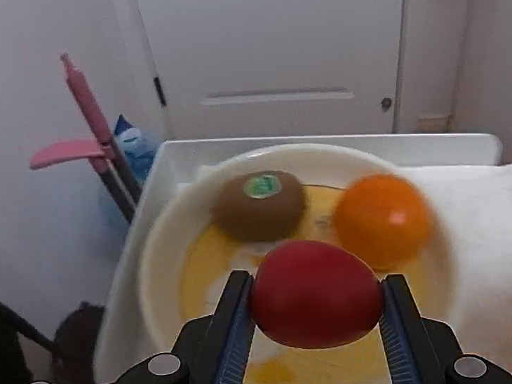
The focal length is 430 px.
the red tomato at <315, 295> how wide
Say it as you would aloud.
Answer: three centimetres
